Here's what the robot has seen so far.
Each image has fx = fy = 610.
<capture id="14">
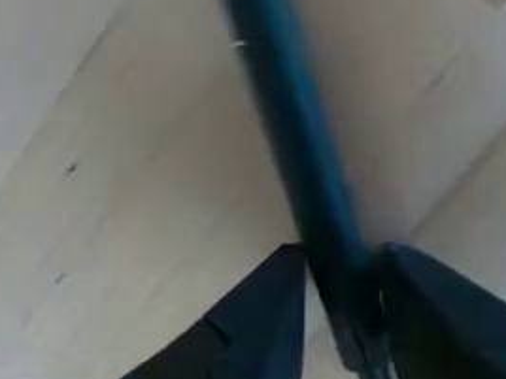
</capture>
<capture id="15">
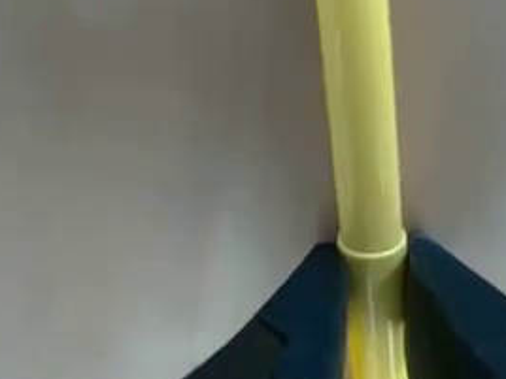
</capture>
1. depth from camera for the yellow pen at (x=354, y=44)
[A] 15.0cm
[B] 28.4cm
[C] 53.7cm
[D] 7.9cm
[D] 7.9cm
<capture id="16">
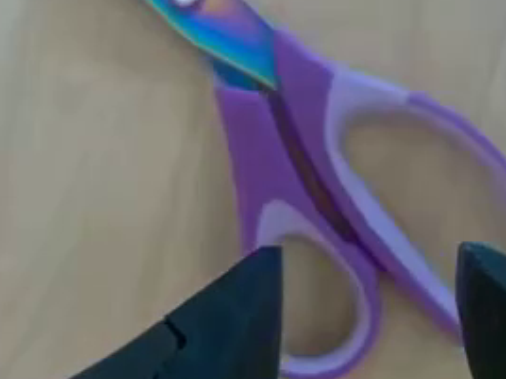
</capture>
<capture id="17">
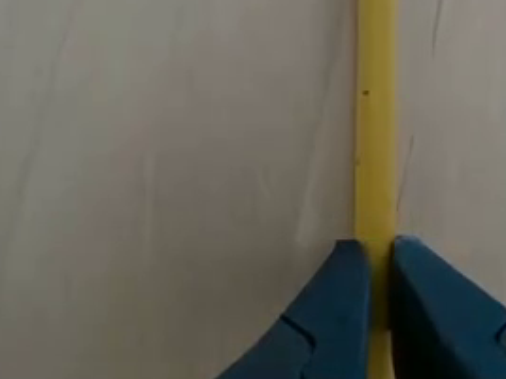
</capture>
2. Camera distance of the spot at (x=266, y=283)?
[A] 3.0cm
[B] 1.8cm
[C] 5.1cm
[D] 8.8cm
[D] 8.8cm
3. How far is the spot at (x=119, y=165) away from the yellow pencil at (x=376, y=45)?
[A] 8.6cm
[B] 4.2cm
[B] 4.2cm
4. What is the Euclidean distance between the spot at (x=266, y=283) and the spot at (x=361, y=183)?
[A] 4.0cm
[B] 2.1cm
[B] 2.1cm
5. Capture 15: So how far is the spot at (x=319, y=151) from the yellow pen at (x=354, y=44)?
2.0cm
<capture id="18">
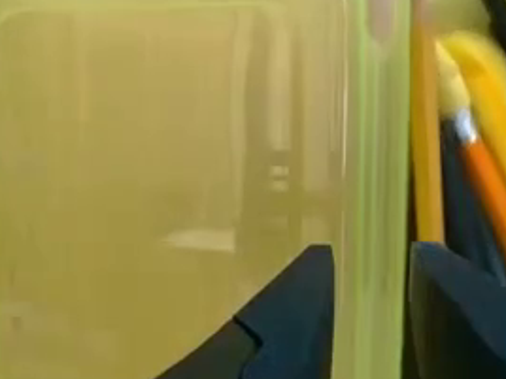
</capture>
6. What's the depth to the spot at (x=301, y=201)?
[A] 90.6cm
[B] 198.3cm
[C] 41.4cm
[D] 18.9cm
[D] 18.9cm
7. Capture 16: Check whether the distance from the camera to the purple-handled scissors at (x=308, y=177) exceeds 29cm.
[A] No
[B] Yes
[A] No
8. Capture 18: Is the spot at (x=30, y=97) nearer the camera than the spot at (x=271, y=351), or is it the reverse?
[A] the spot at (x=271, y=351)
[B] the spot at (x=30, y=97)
[A] the spot at (x=271, y=351)
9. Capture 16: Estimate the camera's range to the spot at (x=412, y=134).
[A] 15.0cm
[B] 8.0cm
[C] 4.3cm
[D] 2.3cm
[A] 15.0cm
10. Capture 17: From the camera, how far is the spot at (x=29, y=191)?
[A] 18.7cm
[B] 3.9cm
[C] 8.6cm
[C] 8.6cm
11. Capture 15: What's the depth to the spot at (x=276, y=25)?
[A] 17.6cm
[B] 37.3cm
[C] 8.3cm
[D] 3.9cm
[C] 8.3cm
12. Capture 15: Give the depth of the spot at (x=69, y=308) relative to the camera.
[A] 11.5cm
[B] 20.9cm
[A] 11.5cm
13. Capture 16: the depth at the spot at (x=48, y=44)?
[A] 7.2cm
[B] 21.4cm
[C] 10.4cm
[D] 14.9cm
[D] 14.9cm
